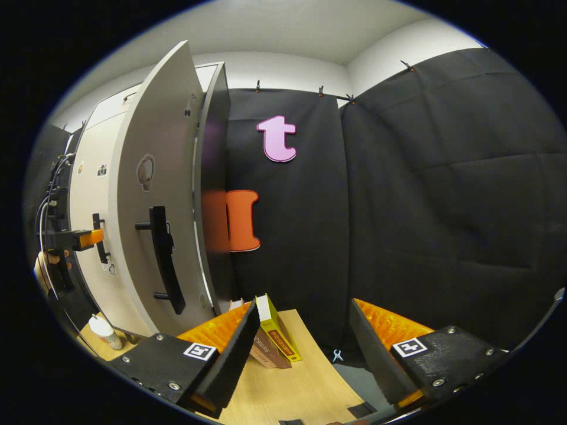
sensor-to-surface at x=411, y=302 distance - 54 cm
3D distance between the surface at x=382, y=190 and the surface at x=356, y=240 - 33 cm
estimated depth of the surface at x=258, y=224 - 83 cm
